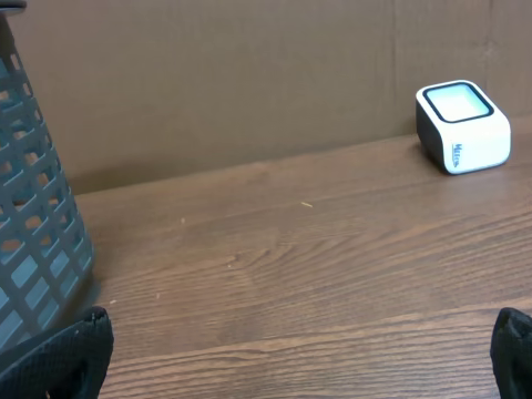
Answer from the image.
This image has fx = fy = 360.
Please report the left/right offset of the grey plastic basket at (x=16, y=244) from the gripper.
Answer:
Left by 221 millimetres.
Lateral offset direction of the white box-shaped scanner relative to the TCP: left or right?
Answer:
Right.
Moving forward 510 millimetres along where it's aimed, does the hand stay short of the white box-shaped scanner?
Answer:
No.
Tell me the along-axis distance from the gripper's tips to the grey plastic basket.
Answer:
164 millimetres.
